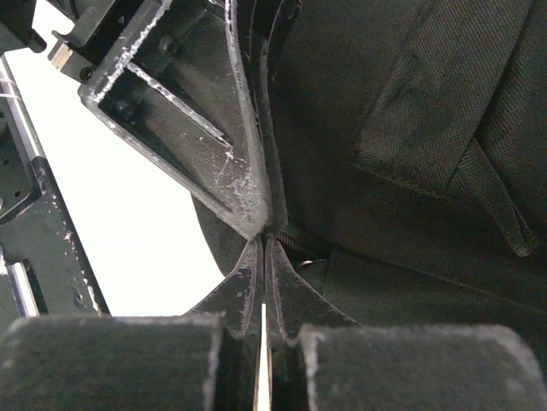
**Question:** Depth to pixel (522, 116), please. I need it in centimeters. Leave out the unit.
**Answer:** 13.5

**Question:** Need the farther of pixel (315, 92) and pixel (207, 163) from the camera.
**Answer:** pixel (315, 92)

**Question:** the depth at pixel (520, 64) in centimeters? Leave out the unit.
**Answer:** 13.8

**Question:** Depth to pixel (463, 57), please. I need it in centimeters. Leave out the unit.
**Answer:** 14.8

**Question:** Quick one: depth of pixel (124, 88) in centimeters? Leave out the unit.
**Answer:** 13.9

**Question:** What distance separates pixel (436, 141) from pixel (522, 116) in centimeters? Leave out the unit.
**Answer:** 3.0

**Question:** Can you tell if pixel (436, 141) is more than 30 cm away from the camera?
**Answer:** No.

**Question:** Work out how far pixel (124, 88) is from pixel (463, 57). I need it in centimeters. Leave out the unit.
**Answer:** 13.4

